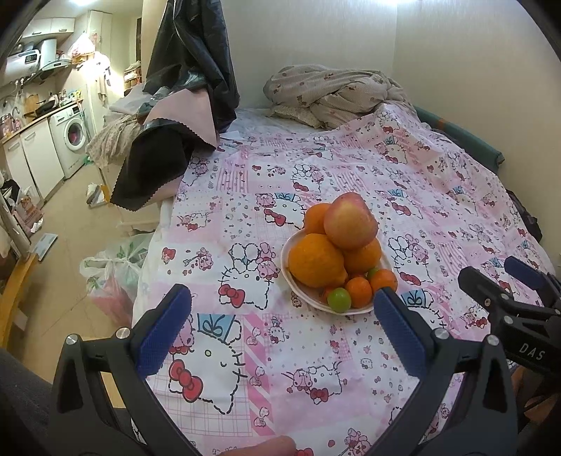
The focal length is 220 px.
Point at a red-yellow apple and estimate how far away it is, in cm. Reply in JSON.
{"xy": [350, 223], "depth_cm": 27.7}
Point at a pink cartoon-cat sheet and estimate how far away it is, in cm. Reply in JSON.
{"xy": [350, 182], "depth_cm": 60.2}
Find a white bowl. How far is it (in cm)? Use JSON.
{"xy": [311, 297], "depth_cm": 30.9}
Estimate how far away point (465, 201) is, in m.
0.56
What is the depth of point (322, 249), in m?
0.30
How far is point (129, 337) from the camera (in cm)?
6.1
